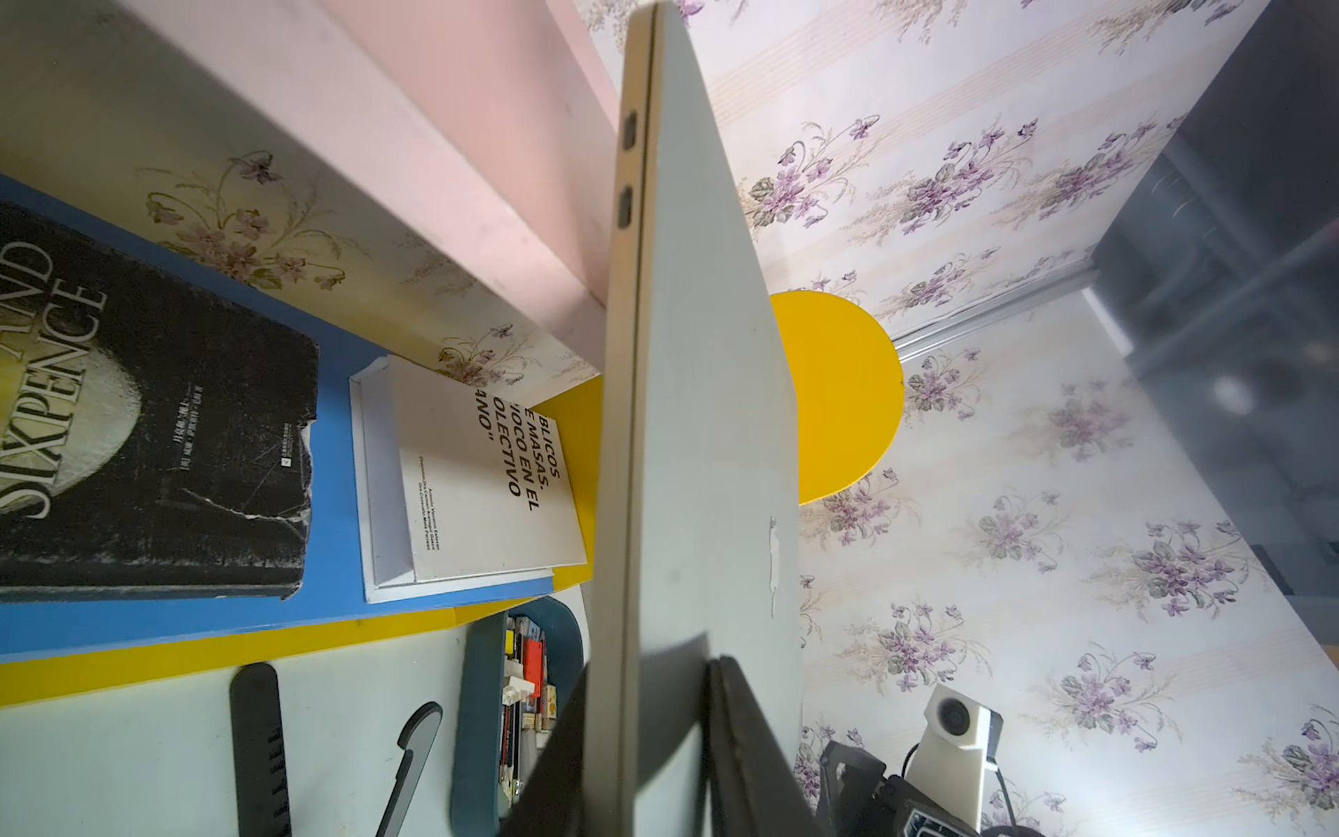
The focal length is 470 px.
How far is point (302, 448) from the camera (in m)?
0.277
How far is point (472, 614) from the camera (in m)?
0.530
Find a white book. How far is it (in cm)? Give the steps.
Position in the image: (485, 493)
Opposite edges: (458, 382), (477, 579)
Size in pixels = sqrt((477 - 458)^2 + (579 - 382)^2) = 198 px
Real size ≈ 15.5 cm
Distance = focal length * real size / size in pixels = 470 * 15.5 / 198 = 36.8 cm
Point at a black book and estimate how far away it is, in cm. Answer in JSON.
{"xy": [145, 436], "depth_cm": 21.6}
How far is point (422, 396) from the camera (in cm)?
35.7
